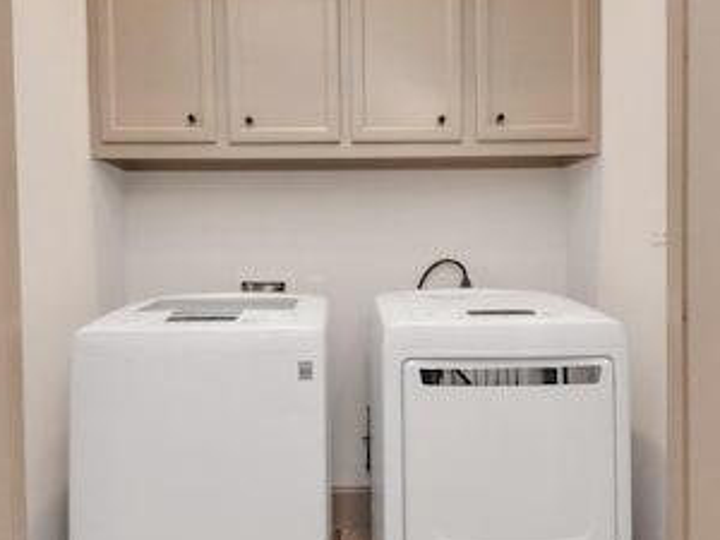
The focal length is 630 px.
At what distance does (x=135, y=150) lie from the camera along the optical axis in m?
2.00

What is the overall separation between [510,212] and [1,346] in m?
1.71

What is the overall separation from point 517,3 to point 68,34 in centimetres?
139

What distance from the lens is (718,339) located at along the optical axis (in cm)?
124

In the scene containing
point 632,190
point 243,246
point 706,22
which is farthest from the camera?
point 243,246

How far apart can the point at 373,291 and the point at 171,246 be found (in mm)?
758

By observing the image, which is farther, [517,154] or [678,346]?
[517,154]

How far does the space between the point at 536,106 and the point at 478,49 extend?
264mm

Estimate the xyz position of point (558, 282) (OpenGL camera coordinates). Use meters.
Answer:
(0.73, -0.04, -2.34)

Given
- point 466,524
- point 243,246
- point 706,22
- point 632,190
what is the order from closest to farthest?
point 706,22 < point 466,524 < point 632,190 < point 243,246

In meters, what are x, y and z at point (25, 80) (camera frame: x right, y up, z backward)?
(-0.84, 0.47, -1.55)

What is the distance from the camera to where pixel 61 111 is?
1774 millimetres

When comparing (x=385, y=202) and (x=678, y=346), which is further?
(x=385, y=202)

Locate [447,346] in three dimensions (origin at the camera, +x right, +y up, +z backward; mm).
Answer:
(206, -179, -1484)

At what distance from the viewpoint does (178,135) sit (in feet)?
6.60

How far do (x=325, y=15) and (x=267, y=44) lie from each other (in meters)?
0.21

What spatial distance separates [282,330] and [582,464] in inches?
30.2

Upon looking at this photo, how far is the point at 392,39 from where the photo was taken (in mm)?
2022

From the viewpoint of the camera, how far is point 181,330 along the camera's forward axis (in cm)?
144

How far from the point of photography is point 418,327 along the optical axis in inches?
59.0

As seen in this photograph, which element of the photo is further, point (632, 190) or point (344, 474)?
point (344, 474)

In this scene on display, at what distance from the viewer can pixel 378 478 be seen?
1.68 m

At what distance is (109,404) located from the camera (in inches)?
56.0
